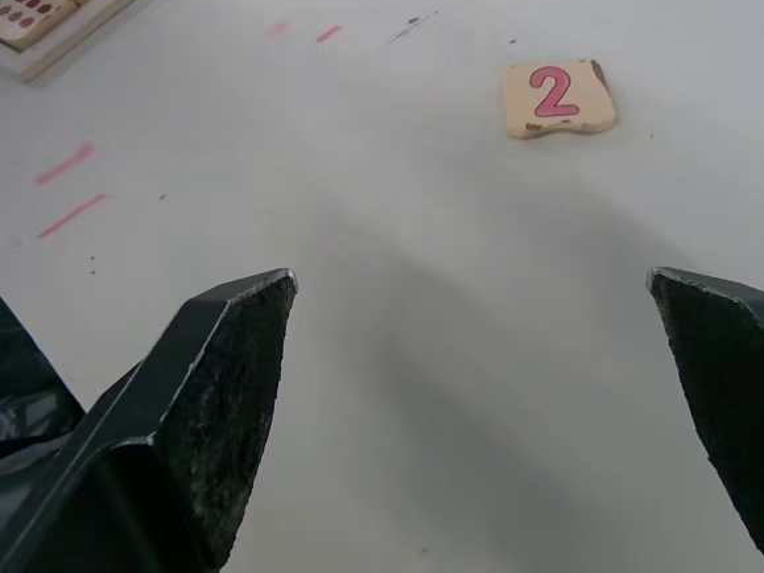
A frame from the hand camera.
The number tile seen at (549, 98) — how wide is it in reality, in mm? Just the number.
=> 33
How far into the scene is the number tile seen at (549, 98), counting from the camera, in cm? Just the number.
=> 16.6
